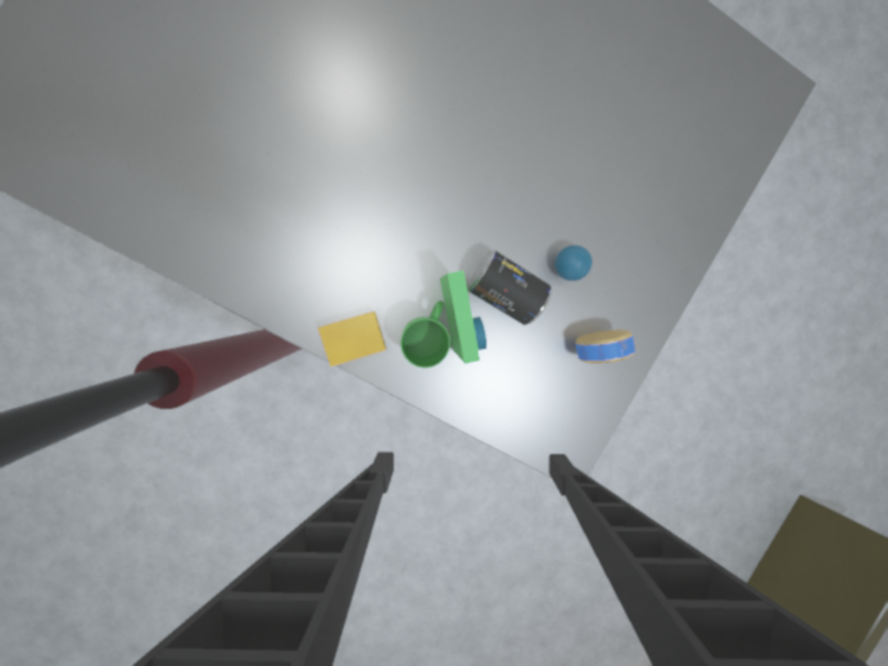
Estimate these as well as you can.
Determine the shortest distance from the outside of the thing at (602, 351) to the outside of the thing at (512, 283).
8.5 cm
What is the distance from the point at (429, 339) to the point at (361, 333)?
10.9 cm
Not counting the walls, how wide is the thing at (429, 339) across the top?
6.7 cm
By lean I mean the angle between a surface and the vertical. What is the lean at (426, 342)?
90°
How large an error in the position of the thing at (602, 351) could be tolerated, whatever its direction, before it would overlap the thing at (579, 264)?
9.3 cm
